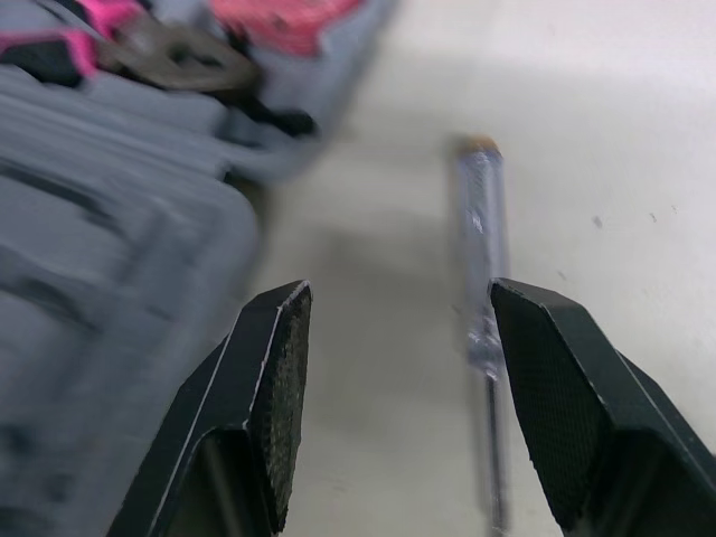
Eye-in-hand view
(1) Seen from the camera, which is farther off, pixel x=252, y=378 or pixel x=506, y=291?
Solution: Pixel x=506, y=291.
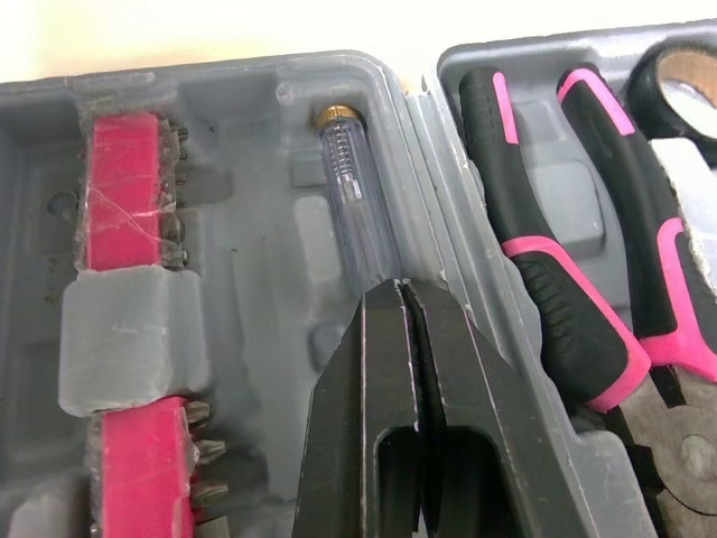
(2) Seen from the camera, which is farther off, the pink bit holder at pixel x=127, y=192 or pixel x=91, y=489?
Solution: The pink bit holder at pixel x=127, y=192.
